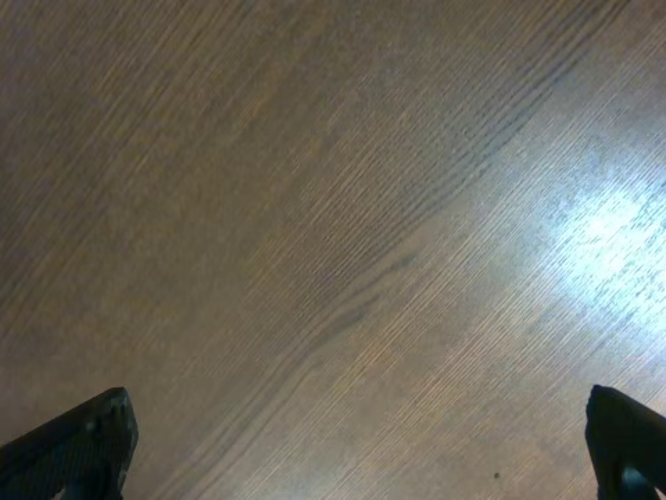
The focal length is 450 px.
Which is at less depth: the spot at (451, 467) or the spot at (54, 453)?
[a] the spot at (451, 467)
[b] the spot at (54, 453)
b
